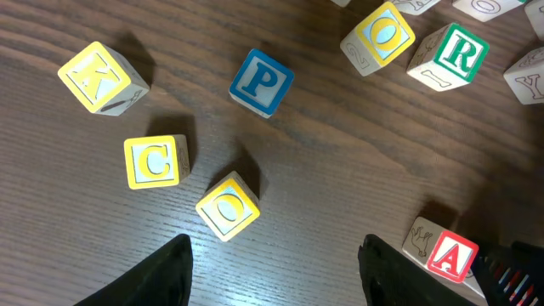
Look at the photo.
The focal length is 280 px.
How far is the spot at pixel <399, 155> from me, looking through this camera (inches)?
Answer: 8.1 in
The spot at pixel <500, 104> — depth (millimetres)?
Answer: 209 mm
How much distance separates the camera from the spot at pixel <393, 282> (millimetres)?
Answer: 71 mm
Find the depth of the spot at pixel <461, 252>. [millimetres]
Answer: 182 mm
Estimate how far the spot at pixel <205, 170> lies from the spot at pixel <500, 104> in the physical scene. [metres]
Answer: 0.227 m
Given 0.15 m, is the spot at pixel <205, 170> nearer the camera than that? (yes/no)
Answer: no
